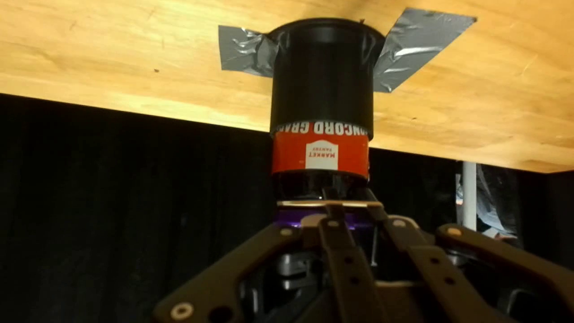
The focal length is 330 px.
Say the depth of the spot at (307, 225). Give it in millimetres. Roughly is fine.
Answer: 133
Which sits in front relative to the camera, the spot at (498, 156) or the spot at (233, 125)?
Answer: spot at (233, 125)
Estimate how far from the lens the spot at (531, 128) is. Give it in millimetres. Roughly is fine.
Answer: 430
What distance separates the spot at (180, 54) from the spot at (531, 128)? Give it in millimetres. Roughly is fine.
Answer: 437
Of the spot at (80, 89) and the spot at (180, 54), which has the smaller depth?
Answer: spot at (180, 54)
